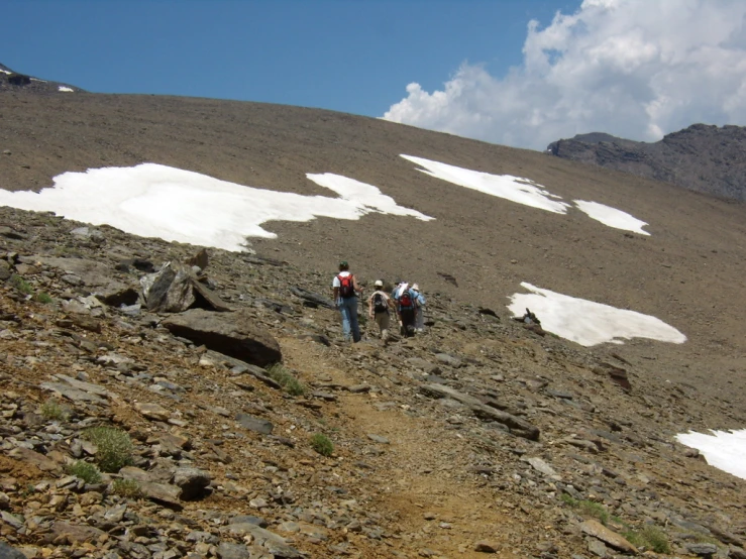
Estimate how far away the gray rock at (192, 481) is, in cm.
603.5
